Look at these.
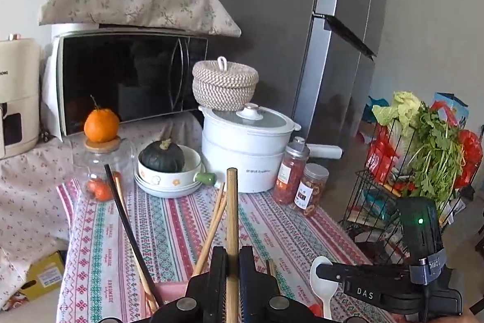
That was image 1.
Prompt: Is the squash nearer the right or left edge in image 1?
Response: Left

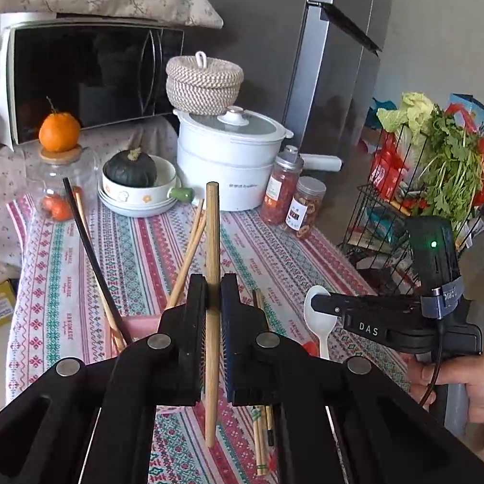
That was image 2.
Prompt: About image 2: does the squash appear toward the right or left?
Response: Left

